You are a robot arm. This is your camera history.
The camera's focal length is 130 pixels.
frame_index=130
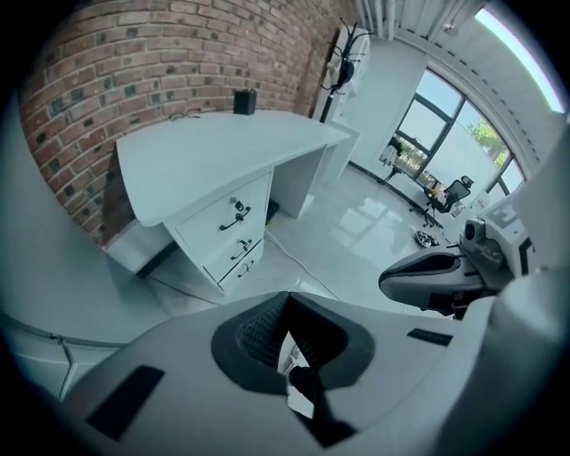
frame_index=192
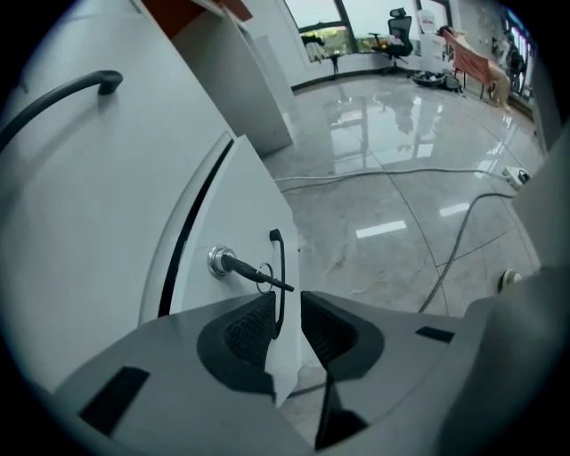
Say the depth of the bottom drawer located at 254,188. 15 centimeters
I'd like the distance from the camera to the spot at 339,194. 37 centimeters
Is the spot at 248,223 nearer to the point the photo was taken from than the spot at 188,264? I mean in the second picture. nope
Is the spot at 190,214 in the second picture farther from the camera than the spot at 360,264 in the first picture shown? nope
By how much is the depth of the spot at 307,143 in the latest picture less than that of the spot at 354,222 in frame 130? 80 centimeters
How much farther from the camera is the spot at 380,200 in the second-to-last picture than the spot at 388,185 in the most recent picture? 159 centimeters
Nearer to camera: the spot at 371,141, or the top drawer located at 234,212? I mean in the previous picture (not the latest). the top drawer located at 234,212
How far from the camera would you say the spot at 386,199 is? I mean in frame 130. 202 centimeters
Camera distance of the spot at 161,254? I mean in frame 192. 6 centimeters
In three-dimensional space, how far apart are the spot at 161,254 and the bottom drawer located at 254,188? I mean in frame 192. 11 centimeters
